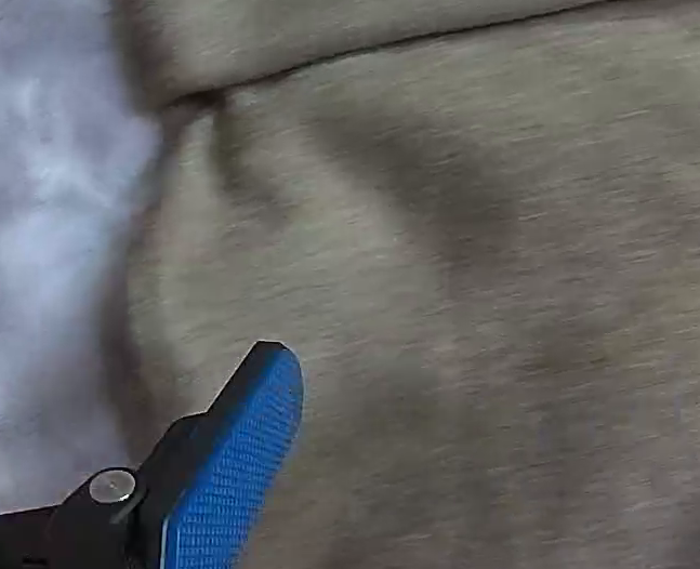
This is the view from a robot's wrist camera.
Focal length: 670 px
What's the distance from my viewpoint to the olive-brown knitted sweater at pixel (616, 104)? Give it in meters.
I'd say 0.158 m.

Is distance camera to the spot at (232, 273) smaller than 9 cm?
no

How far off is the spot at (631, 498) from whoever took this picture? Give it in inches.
I'd estimate 5.9 in.

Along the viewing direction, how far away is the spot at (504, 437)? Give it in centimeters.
It's roughly 16.0 cm from the lens.

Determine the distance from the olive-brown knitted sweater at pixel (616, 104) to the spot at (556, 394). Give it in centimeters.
Roughly 7.7 cm.

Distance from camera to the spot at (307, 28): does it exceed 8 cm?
yes

